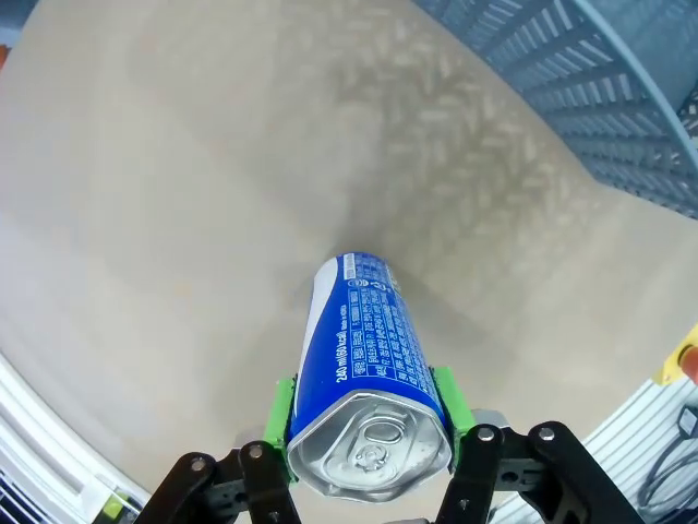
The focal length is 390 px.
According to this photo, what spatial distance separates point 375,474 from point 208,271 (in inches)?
7.10

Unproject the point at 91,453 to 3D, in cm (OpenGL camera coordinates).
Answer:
(-26.9, -17.2, -30.9)

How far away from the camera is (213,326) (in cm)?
26.1

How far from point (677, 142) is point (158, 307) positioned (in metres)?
0.309

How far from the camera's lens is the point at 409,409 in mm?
113

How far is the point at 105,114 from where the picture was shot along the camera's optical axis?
21.8 centimetres

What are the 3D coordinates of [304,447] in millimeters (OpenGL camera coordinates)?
(-16, -50, -113)

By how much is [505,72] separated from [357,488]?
219 millimetres

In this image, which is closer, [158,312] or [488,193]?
[488,193]

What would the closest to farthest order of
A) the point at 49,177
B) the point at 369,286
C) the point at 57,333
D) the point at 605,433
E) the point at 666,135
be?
1. the point at 666,135
2. the point at 369,286
3. the point at 49,177
4. the point at 57,333
5. the point at 605,433

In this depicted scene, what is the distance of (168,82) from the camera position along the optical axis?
0.212 m

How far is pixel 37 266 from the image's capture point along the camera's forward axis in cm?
25.5

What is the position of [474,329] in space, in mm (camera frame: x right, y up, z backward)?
(78, -31, -252)

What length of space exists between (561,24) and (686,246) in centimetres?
22.5

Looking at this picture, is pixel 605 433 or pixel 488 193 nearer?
pixel 488 193

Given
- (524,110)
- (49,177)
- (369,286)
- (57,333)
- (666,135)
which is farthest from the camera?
(57,333)

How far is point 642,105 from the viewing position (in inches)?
4.11

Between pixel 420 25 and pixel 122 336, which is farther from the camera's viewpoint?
pixel 122 336

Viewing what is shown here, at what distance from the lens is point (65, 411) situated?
300 millimetres

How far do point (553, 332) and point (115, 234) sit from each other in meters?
0.317

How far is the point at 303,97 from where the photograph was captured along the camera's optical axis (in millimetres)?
214

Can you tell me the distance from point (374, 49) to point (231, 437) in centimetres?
29.6

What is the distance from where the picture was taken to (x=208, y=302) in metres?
0.256
